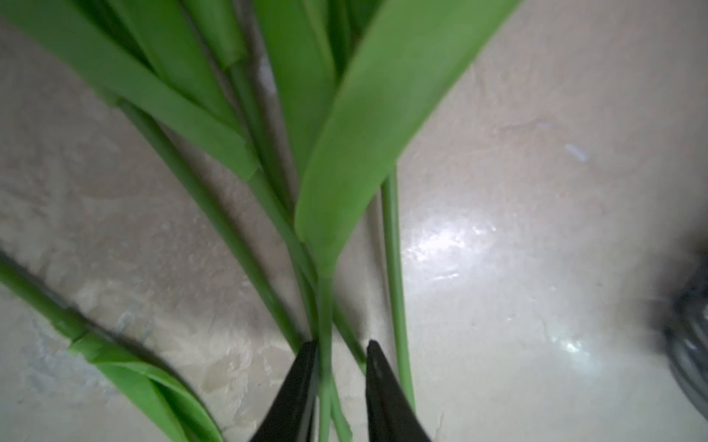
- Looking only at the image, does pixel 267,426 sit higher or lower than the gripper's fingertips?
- Lower
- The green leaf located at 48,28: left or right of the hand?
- Left
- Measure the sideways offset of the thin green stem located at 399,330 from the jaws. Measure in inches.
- Right 0.9 in
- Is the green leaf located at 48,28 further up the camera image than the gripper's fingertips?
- Yes
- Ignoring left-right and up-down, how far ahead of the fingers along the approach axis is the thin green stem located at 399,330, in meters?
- 0.006 m
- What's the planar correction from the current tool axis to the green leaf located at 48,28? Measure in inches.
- Left 2.5 in / up 3.8 in
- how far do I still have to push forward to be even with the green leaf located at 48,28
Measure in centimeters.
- 0.6 cm
